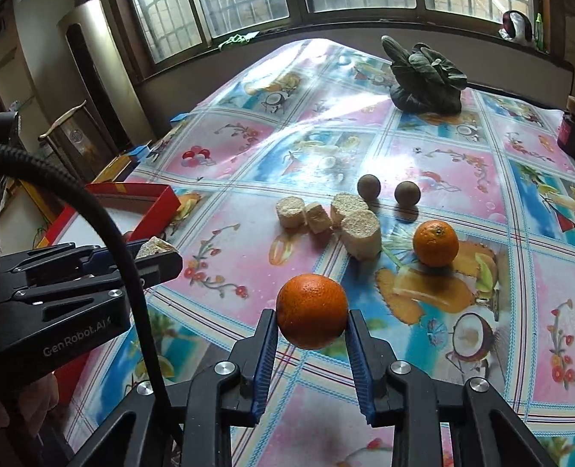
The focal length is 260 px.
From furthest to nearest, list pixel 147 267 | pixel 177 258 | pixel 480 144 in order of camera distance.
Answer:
pixel 480 144, pixel 177 258, pixel 147 267

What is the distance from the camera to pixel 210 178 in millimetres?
328

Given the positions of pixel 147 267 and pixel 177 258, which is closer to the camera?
pixel 147 267

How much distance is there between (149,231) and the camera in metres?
0.25

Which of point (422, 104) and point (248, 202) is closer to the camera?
point (248, 202)

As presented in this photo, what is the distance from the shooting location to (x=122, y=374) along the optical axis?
163 millimetres

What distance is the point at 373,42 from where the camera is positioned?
93.1 cm

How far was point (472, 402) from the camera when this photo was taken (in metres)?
0.05

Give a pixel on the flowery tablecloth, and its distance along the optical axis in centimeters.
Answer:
[236, 153], 35.4 centimeters

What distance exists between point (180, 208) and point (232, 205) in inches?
2.98

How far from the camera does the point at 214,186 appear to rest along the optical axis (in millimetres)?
309

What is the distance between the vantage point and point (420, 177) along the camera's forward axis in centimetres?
23.3

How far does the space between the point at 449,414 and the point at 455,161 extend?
26.8 cm

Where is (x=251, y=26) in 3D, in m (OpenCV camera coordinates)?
(-0.238, -1.224, 1.200)

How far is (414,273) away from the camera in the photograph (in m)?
0.17

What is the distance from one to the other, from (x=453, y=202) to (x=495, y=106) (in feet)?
1.13

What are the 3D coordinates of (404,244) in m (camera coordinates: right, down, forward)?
(0.089, 0.008, 0.187)

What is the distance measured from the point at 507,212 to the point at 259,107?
14.55 inches

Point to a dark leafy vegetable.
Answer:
(427, 80)

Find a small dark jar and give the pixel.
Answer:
(573, 133)
